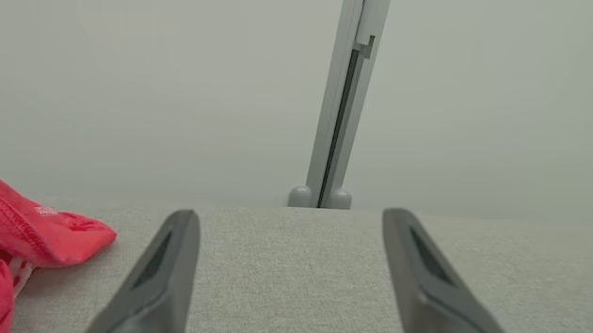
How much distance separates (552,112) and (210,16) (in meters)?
0.605

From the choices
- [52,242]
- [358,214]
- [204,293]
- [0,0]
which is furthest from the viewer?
[0,0]

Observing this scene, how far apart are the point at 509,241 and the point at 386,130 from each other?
34.9 cm

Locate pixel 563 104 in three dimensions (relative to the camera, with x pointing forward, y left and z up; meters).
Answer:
(0.810, -0.471, 0.108)

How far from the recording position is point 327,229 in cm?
41.7

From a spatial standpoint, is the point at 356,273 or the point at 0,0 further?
the point at 0,0

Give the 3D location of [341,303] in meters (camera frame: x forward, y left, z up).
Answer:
(0.309, -0.031, -0.094)

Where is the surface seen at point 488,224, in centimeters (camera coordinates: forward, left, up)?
(50.1, -21.2, -6.4)

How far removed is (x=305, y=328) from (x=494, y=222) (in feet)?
1.047

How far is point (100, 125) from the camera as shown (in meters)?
0.682

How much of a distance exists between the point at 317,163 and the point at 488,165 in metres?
0.320

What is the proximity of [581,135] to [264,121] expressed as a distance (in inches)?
23.10

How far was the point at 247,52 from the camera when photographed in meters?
0.679

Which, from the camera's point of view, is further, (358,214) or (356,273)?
(358,214)

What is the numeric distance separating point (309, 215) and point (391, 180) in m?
0.408

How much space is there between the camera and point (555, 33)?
75.4 centimetres

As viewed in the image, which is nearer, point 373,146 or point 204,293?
point 204,293

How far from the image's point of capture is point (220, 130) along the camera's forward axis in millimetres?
719

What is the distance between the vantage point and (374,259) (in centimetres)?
37.4

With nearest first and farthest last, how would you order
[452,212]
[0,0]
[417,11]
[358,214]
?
[358,214]
[0,0]
[417,11]
[452,212]

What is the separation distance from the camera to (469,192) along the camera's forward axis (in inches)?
33.66

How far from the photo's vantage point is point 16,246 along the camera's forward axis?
239 millimetres

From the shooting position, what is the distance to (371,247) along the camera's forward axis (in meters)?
0.395
